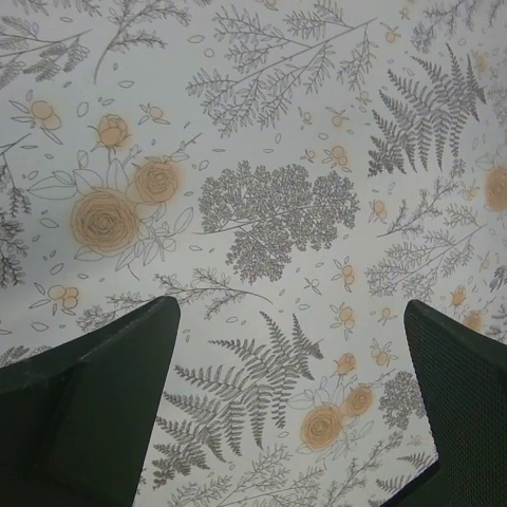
Query: After going 7 centimetres forward, am I still short of the floral cloth at [296, 168]?
Result: yes
